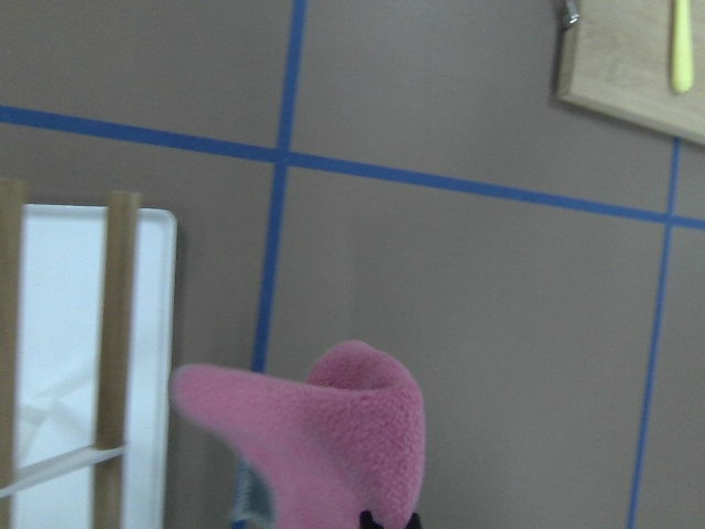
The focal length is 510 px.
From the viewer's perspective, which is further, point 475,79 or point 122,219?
point 475,79

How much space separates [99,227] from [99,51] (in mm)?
111

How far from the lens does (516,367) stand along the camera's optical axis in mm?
453

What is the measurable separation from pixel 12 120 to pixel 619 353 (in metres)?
0.53

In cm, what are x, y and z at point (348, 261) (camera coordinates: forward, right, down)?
(38.9, -0.3, -0.4)

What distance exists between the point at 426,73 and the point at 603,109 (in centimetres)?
17.9

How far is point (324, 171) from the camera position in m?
0.38

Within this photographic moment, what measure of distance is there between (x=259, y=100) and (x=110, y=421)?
228 millimetres

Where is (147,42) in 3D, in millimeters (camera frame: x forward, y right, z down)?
(331, -133, -146)

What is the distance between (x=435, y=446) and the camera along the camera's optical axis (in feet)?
1.40

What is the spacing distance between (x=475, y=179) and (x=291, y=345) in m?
0.20

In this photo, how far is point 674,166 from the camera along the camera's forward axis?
0.51 metres

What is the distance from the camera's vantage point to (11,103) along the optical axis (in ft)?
1.00

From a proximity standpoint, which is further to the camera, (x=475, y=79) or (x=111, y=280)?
(x=475, y=79)

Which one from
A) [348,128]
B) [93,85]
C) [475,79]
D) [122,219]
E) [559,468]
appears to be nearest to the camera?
[122,219]

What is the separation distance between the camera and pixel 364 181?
39.1 centimetres

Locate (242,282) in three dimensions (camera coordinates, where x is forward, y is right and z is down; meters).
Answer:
(0.361, -0.078, 0.011)

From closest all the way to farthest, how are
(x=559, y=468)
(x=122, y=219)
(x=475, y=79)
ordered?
(x=122, y=219) < (x=475, y=79) < (x=559, y=468)

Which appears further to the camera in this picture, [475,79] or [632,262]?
[632,262]

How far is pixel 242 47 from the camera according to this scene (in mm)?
353

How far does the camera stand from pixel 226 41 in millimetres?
349

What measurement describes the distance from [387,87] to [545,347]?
267 millimetres

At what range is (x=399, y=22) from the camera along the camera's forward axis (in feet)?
1.30
